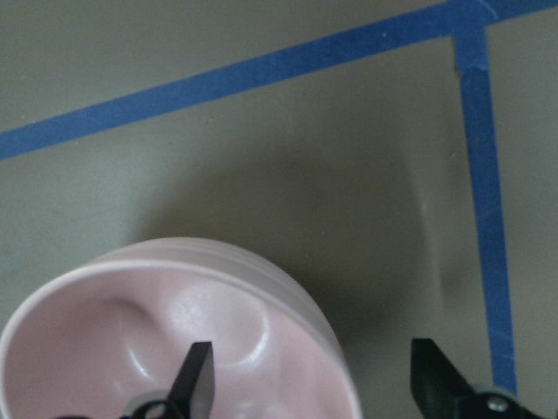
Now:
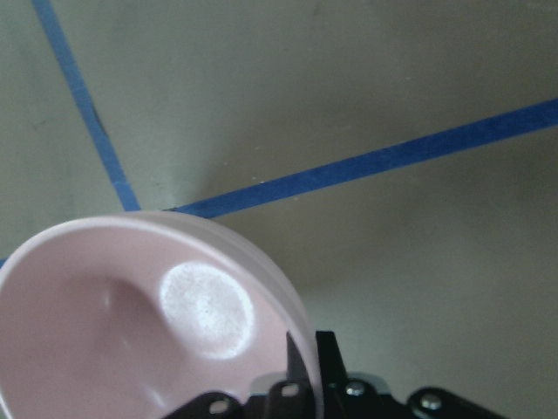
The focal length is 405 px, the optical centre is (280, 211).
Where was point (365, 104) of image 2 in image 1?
[142, 28]
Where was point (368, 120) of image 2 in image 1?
[147, 48]
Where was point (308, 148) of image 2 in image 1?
[83, 81]
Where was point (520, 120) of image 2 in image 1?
[309, 55]
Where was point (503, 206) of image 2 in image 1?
[298, 153]
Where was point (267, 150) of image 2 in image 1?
[35, 82]
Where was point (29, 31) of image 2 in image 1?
out of view
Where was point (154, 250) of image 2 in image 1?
out of view
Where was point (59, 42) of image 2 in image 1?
out of view
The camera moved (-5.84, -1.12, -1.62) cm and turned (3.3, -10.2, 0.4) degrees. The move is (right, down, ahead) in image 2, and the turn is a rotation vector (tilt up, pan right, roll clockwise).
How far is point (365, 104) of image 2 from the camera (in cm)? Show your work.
Match in image 1: (142, 28)
Lens distortion: small
Without the rotation = (142, 28) rotated by (-3.3, 10.2, -0.4) degrees = (220, 63)
Shift in x = 220 − 365 = -145 px
Pixels from centre = 220 − 280 = -60 px
Depth = (focal length × move right − pixels from centre × move ahead) / shift = (405 × (-5.84) − (-60) × (-1.62)) / (-145) = (-2365.2 − 97.2) / (-145) = -2462.4 / (-145) = 17.0 cm
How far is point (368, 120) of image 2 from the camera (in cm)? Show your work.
Match in image 1: (147, 48)
Lens distortion: small
Without the rotation = (147, 48) rotated by (-3.3, 10.2, -0.4) degrees = (224, 81)
Shift in x = 224 − 368 = -144 px
Pixels from centre = 224 − 280 = -56 px
Depth = (focal length × move right − pixels from centre × move ahead) / shift = (405 × (-5.84) − (-56) × (-1.62)) / (-144) = (-2365.2 − 90.72) / (-144) = -2455.92 / (-144) = 17.1 cm
